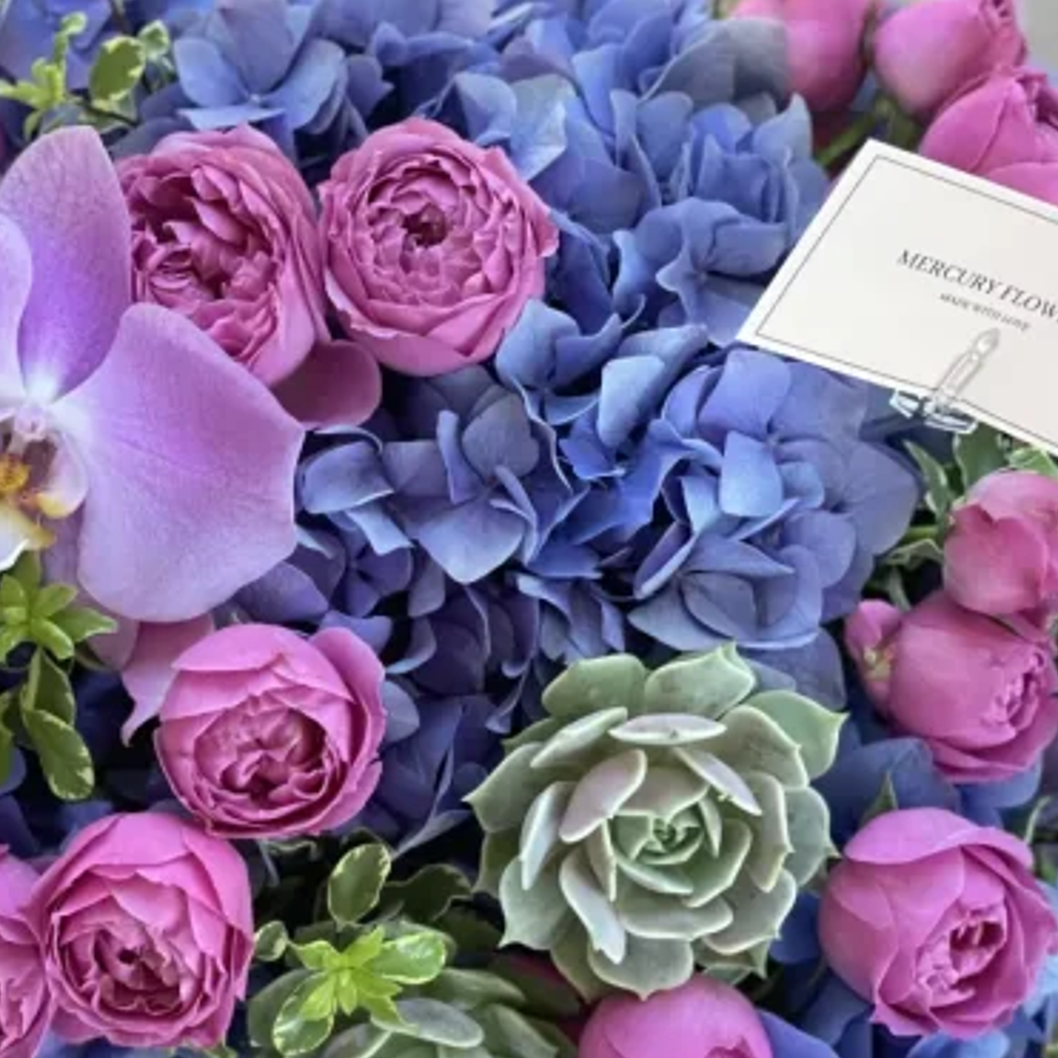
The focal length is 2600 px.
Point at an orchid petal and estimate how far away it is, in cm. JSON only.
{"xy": [178, 471], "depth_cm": 45.3}
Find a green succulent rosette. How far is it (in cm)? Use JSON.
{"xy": [657, 819], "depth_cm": 45.4}
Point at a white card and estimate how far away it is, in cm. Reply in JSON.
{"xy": [990, 309], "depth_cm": 47.6}
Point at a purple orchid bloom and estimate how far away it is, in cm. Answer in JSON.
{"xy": [15, 392], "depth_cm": 45.7}
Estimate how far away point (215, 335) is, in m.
0.455
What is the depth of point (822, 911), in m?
0.489
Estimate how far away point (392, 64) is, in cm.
50.5
